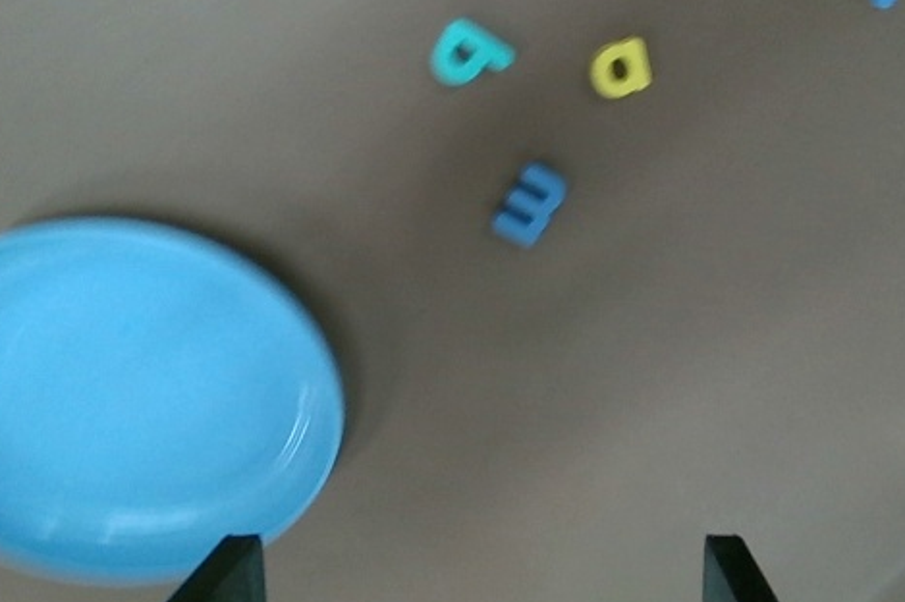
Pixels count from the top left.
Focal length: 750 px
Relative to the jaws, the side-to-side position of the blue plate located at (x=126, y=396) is 19cm left.
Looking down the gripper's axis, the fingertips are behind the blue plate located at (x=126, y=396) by 20cm.
